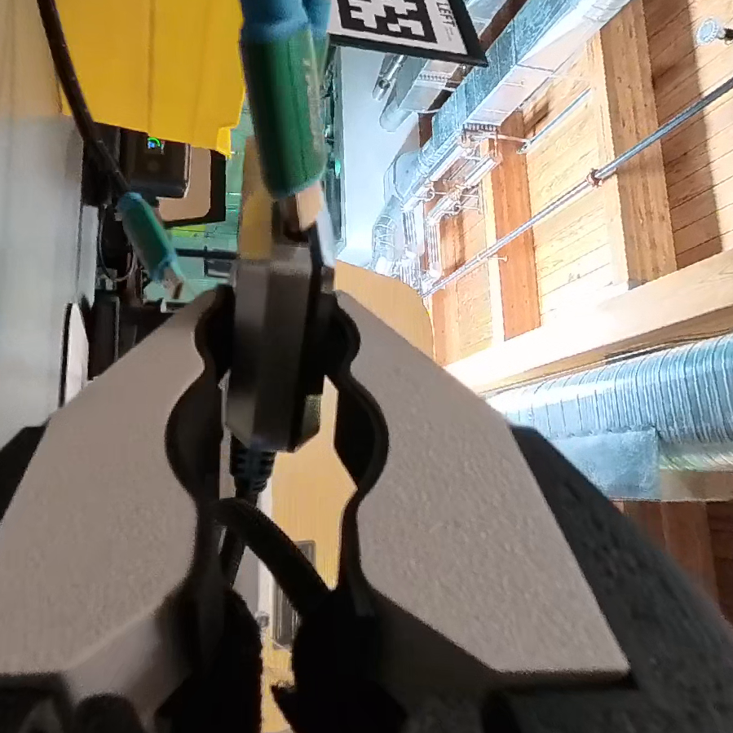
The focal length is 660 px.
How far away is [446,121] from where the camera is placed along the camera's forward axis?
495.7 cm

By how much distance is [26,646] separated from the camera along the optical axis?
0.202 ft

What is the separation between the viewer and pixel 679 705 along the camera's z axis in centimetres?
6.5

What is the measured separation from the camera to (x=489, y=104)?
4515 millimetres

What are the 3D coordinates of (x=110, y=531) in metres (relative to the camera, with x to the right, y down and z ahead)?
(-0.031, 0.020, 0.075)

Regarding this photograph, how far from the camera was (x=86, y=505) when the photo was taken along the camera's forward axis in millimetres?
78

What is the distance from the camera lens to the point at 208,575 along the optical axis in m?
0.072

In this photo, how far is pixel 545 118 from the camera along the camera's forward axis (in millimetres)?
4909

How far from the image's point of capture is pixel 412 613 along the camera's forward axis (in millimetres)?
70

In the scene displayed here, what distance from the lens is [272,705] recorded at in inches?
16.06
